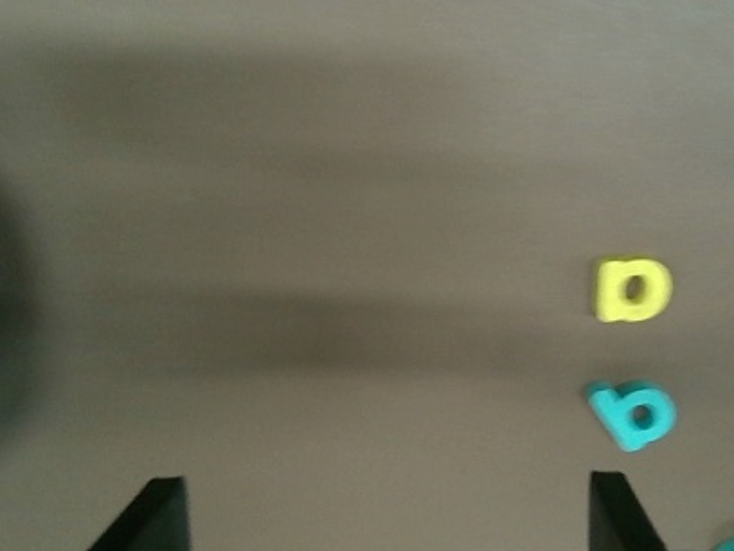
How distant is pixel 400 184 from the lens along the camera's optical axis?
245mm

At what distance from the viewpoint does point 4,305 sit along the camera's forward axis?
268mm

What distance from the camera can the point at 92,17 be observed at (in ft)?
0.756

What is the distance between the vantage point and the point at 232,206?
0.251 m

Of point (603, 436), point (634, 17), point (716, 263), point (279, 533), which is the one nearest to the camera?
point (634, 17)

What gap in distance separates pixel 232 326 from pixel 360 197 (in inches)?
2.73

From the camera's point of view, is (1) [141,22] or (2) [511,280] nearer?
(1) [141,22]

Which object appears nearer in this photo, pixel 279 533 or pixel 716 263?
pixel 716 263

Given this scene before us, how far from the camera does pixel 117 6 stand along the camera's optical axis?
0.229 m

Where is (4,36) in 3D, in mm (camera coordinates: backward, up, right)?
(-234, 78, -118)

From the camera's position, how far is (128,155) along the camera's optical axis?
0.246 m

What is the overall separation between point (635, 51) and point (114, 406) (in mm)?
232

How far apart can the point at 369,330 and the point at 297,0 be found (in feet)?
0.392

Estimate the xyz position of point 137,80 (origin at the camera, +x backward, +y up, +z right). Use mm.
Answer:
(-237, 66, -76)

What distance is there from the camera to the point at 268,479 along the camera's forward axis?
290 millimetres

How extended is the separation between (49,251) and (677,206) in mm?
226

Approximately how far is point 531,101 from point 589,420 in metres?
0.129

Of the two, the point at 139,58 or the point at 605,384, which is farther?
the point at 605,384

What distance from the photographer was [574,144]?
9.30 inches

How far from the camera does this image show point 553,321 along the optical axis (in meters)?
0.260

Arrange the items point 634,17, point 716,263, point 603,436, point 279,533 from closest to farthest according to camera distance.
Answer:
point 634,17 → point 716,263 → point 603,436 → point 279,533

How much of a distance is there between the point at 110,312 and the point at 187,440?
0.059 metres

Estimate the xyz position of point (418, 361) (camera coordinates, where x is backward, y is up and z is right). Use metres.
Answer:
(-0.268, -0.032, 0.020)
